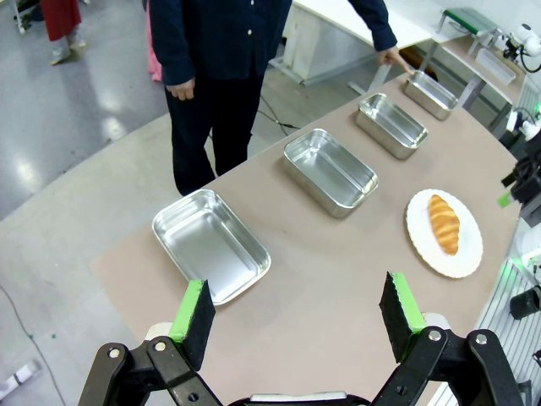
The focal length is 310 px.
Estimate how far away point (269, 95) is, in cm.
214.6
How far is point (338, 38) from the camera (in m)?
1.994
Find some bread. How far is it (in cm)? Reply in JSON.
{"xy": [444, 219], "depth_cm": 60.3}
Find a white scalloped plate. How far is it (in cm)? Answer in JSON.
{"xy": [459, 266], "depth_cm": 57.0}
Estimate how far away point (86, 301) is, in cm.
121.3
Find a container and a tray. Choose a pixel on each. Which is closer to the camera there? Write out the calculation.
Container: at (401, 123), depth ≈ 76.6 cm
Tray: at (201, 234), depth ≈ 52.5 cm
Depths: 52.5 < 76.6
Closer to the camera: tray
